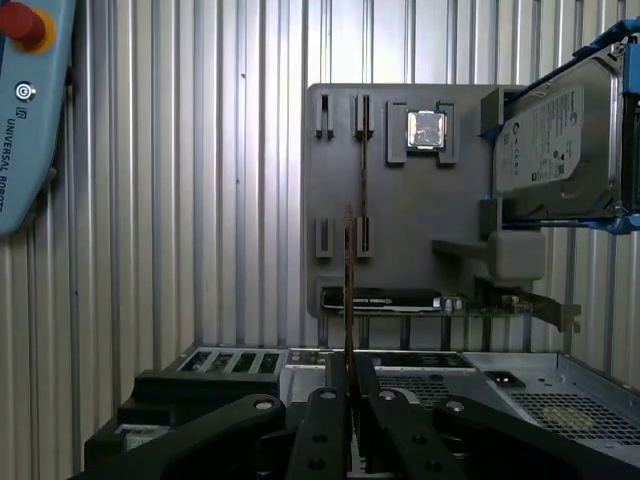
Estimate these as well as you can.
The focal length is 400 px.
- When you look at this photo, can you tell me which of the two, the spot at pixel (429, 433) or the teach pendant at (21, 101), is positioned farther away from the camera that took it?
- The teach pendant at (21, 101)
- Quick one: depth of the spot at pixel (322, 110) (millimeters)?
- 353 mm
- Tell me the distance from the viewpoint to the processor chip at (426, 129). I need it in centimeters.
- 35.0 cm
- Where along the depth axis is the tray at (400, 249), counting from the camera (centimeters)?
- 36.7 cm
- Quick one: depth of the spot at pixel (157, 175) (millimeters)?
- 365 mm
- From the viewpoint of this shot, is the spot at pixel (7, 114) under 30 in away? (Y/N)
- Y
